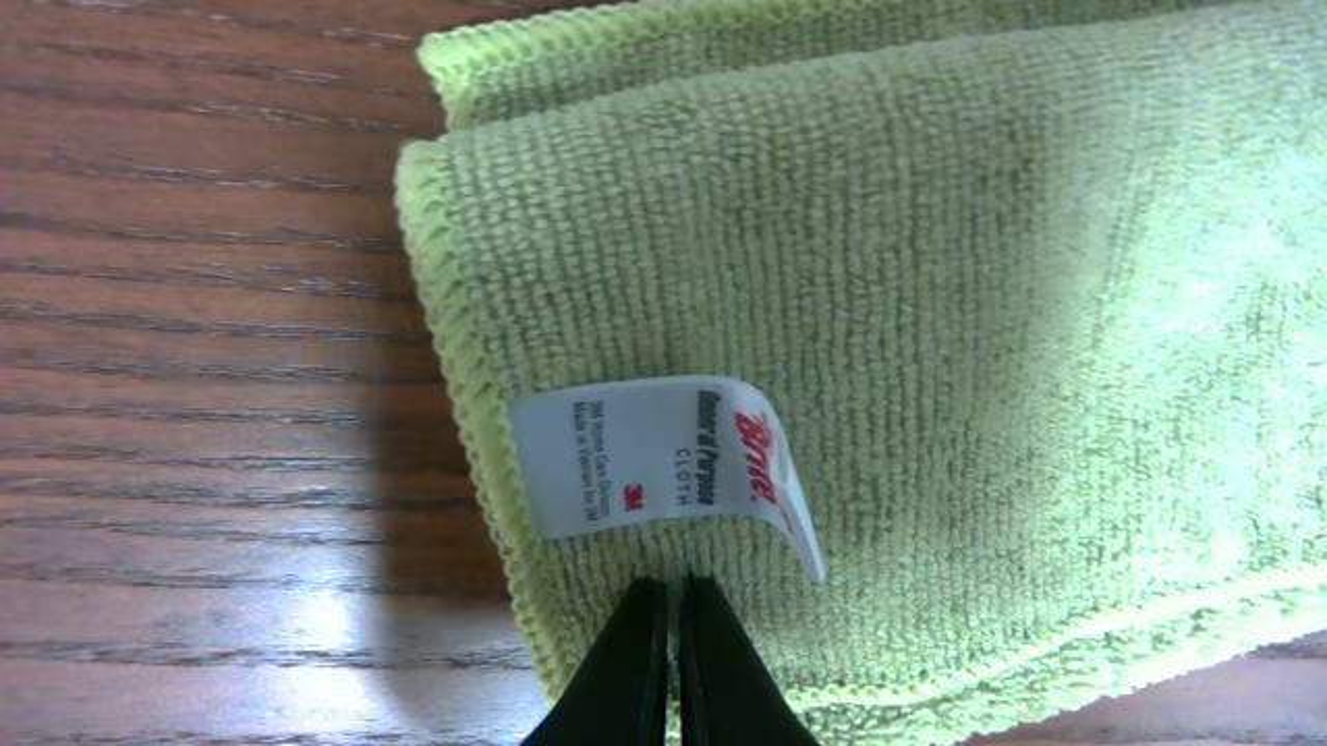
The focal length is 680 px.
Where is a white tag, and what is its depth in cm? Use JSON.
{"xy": [652, 448], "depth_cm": 8.0}
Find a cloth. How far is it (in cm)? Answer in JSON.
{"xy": [942, 214], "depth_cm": 7.6}
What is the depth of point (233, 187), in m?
0.083
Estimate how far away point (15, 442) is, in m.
0.083
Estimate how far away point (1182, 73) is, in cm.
7.6
